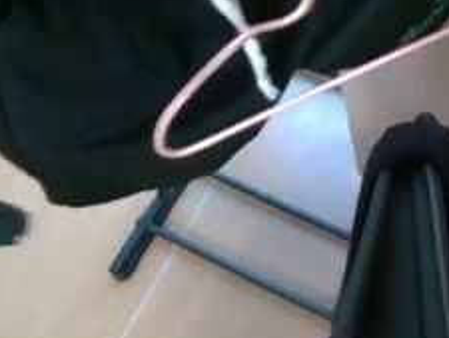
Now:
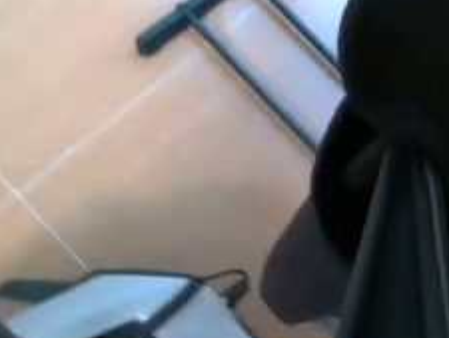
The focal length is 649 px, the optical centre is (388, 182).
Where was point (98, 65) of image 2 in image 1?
[84, 306]
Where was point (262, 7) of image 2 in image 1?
[215, 188]
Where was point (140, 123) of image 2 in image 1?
out of view
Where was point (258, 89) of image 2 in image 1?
[237, 269]
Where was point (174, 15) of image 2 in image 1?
[137, 231]
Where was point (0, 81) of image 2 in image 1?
out of view
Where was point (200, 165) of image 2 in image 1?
out of view
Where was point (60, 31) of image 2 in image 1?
[41, 288]
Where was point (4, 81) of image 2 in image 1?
out of view
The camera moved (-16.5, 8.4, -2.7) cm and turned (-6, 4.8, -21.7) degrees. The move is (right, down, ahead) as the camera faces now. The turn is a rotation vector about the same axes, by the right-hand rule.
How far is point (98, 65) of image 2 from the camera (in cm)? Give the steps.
In image 1: (84, 306)
Lens distortion: small
Corrected for the turn = (84, 306) rotated by (6, -4.8, 21.7) degrees = (5, 106)
Parallax in x = 5 - 98 = -93 px
Pixels from centre = 5 - 388 = -383 px
Depth = (focal length * move right - pixels from centre * move ahead) / parallax = (649 * (-16.5) - (-383) * (-2.7)) / (-93) = (-10708.5 - 1034.1) / (-93) = -11742.6 / (-93) = 126.3 cm
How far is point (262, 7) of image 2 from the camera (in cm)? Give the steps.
In image 1: (215, 188)
Lens distortion: small
Corrected for the turn = (215, 188) rotated by (6, -4.8, 21.7) degrees = (178, 43)
Parallax in x = 178 - 262 = -84 px
Pixels from centre = 178 - 388 = -210 px
Depth = (focal length * move right - pixels from centre * move ahead) / parallax = (649 * (-16.5) - (-210) * (-2.7)) / (-84) = (-10708.5 - 567) / (-84) = -11275.5 / (-84) = 134.2 cm
